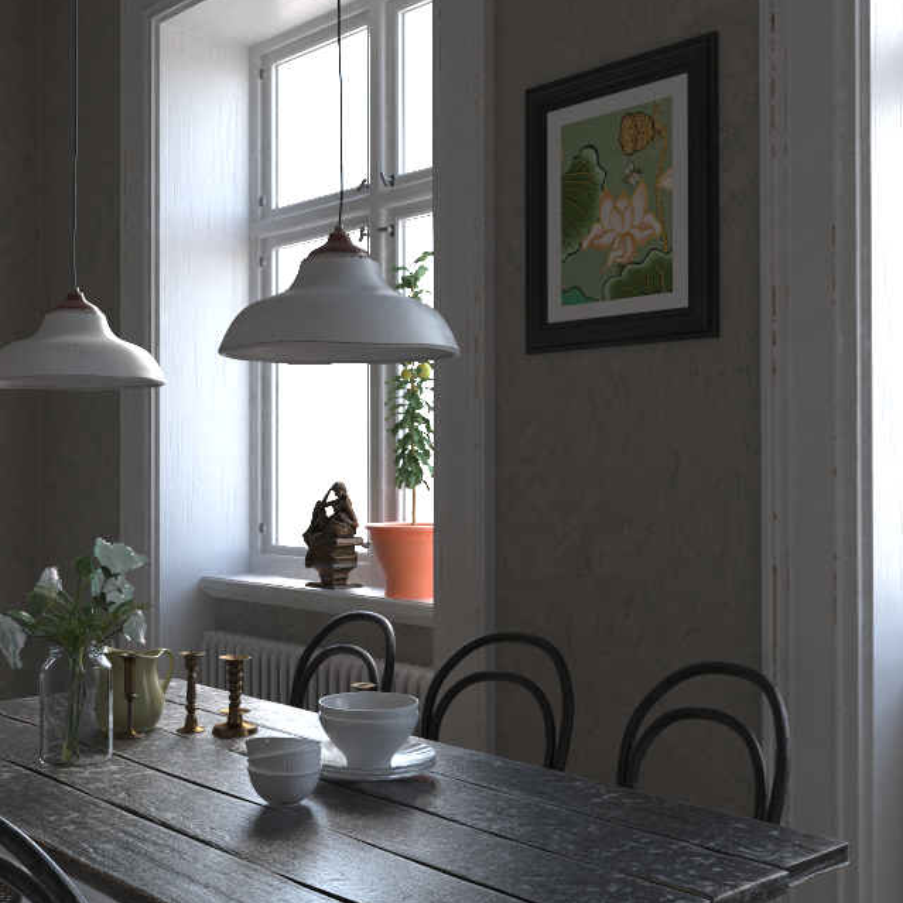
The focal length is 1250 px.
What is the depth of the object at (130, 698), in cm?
256.2
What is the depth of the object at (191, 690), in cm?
261.5
